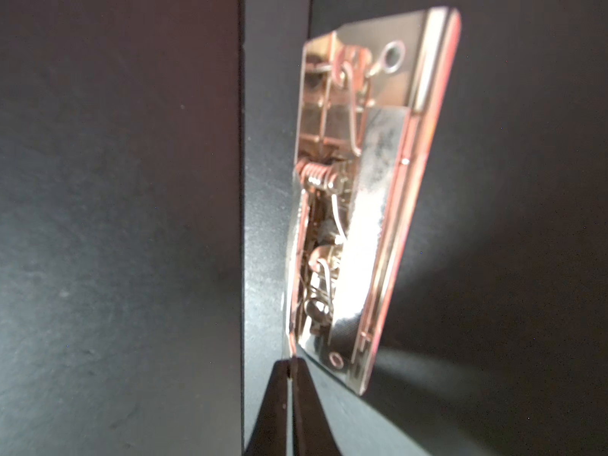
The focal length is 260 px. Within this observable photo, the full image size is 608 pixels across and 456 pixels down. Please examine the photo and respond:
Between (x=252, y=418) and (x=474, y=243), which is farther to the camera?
(x=252, y=418)

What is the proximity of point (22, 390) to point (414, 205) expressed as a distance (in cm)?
12.3

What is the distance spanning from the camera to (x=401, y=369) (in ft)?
0.28

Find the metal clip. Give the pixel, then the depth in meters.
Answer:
(350, 217), 0.087 meters

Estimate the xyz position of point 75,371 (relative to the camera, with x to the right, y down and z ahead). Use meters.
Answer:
(-0.076, 0.045, 0.080)

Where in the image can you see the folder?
(94,197)

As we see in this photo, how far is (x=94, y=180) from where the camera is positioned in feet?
0.22

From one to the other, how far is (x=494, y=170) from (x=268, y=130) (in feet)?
0.22

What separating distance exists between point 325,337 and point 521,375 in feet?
0.19

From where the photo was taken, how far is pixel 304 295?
4.10 inches

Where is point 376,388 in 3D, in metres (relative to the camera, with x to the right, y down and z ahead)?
(0.026, 0.054, 0.094)

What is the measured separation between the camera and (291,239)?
10.3 cm

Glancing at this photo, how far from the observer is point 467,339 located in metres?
0.07

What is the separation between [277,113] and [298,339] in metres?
0.09

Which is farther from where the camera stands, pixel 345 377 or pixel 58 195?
pixel 345 377

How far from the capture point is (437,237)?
0.234 feet

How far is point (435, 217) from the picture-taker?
0.07 m

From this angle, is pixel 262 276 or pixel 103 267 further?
pixel 262 276

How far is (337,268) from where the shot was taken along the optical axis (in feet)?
0.31
